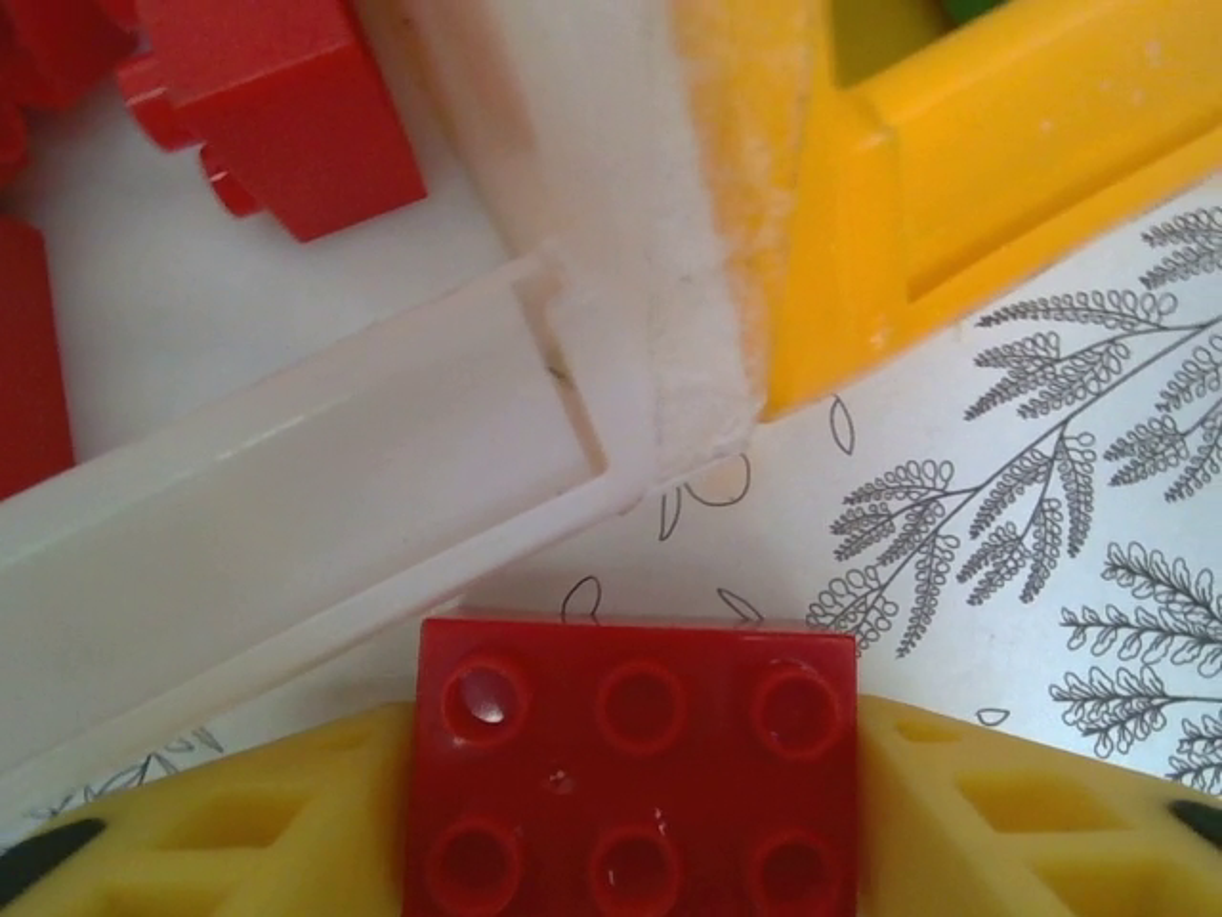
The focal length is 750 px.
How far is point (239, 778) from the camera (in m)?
0.071
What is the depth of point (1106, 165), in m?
0.071
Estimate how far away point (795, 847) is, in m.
0.078
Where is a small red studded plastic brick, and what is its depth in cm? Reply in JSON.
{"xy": [35, 438], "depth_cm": 9.2}
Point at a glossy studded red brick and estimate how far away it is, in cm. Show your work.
Location: (642, 768)
Opposite edges: (414, 763), (853, 773)
Size in pixels = sqrt((853 - 414)^2 + (773 - 763)^2) = 439 px
Real size ≈ 4.7 cm
Distance from the camera = focal length * real size / size in pixels = 750 * 4.7 / 439 = 8.0 cm
